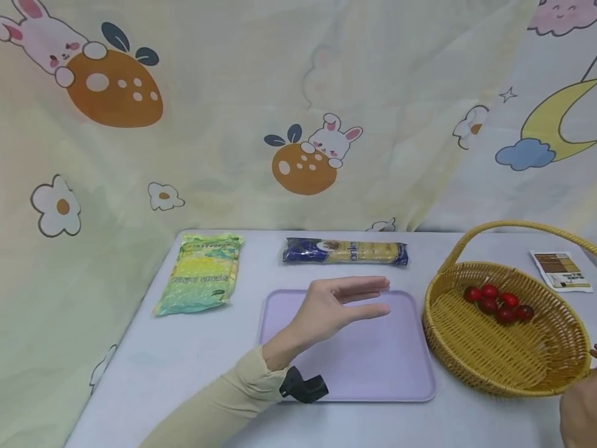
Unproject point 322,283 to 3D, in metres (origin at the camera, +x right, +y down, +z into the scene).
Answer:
(0.033, 0.088, 0.386)

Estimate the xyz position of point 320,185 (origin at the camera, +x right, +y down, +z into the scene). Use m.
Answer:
(0.047, -0.090, 0.603)

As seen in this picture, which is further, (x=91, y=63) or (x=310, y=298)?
(x=91, y=63)

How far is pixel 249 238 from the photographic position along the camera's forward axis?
2.413 ft

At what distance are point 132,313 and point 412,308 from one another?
544mm

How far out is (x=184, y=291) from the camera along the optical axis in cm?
60.0

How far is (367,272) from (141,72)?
1.879 ft

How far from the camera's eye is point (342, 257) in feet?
2.120

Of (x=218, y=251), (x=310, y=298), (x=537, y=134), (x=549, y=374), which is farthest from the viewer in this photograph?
(x=218, y=251)

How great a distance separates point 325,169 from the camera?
56.2 centimetres

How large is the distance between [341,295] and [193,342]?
308 mm

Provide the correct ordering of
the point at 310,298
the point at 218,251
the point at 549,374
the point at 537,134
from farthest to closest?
1. the point at 218,251
2. the point at 537,134
3. the point at 549,374
4. the point at 310,298

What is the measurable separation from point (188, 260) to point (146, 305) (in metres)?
0.121

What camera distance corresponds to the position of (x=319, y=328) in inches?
14.55

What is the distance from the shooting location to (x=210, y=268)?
2.104ft

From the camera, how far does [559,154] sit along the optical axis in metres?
0.523

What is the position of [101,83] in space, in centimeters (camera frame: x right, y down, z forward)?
(-29.6, -23.6, 46.7)

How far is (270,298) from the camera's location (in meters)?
0.593

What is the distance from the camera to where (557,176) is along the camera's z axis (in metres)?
0.569

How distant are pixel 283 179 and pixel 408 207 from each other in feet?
1.000

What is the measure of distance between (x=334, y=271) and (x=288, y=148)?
30.4 cm

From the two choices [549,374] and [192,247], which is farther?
[192,247]

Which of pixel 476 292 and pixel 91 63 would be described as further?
pixel 476 292
